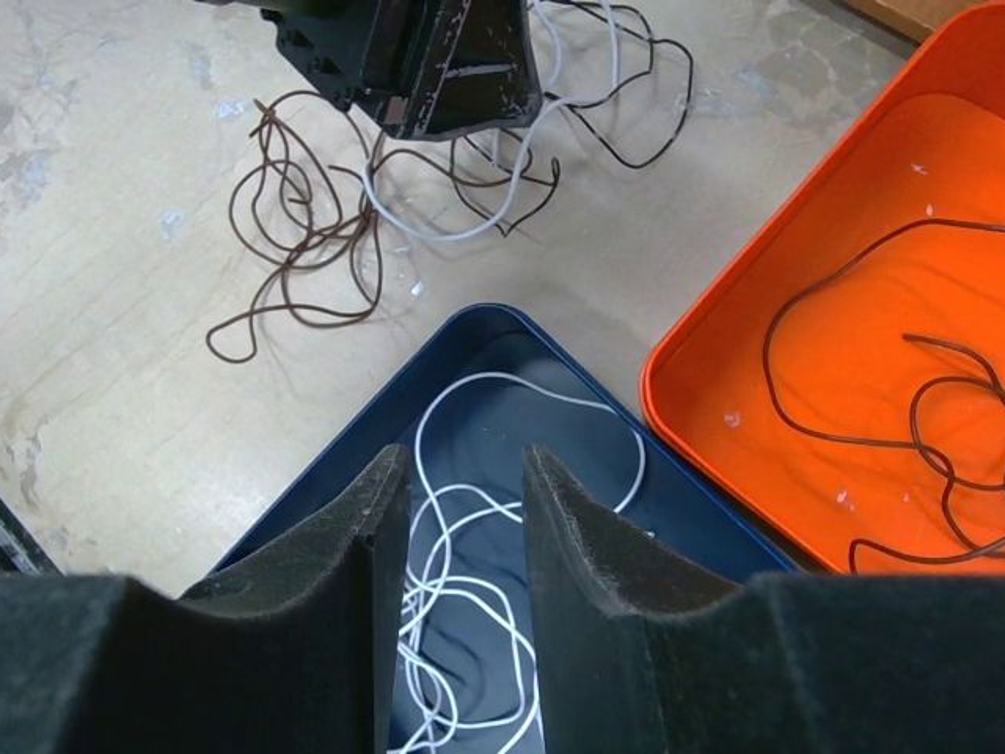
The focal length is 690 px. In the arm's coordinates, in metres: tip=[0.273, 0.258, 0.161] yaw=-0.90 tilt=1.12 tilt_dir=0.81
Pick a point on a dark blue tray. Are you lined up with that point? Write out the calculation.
Dark blue tray: at (493, 417)
Where the gripper would land, going straight down: (564, 492)
Gap right in the image ≈ -0.029 m
Gap up in the image ≈ 0.034 m
Image right, in the arm's axes = (cos(yaw), sin(yaw)) = (cos(-0.90), sin(-0.90)) = (0.622, -0.783)
Image up, in the arm's axes = (-sin(yaw), cos(yaw)) = (0.783, 0.622)
Move = gap right · image right + gap up · image up = -0.029 · (0.622, -0.783) + 0.034 · (0.783, 0.622) = (0.009, 0.044) m
Goal = tip + move = (0.273, 0.258) + (0.009, 0.044) = (0.282, 0.302) m
Distance to move = √(0.009² + 0.044²) = 0.045 m
Lined up (within 0.02 m)? 0.045 ≥ 0.02, so no
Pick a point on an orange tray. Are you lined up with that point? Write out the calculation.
Orange tray: at (983, 142)
Where the gripper would land, going straight down: (564, 492)
Gap right in the image ≈ 0.171 m
Gap up in the image ≈ 0.132 m
Image right, in the arm's axes = (cos(yaw), sin(yaw)) = (cos(-0.90), sin(-0.90)) = (0.622, -0.783)
Image up, in the arm's axes = (-sin(yaw), cos(yaw)) = (0.783, 0.622)
Move = gap right · image right + gap up · image up = 0.171 · (0.622, -0.783) + 0.132 · (0.783, 0.622) = (0.210, -0.052) m
Goal = tip + move = (0.273, 0.258) + (0.210, -0.052) = (0.483, 0.206) m
Distance to move = √(0.210² + (-0.052)²) = 0.216 m
Lined up (within 0.02 m)? 0.216 ≥ 0.02, so no
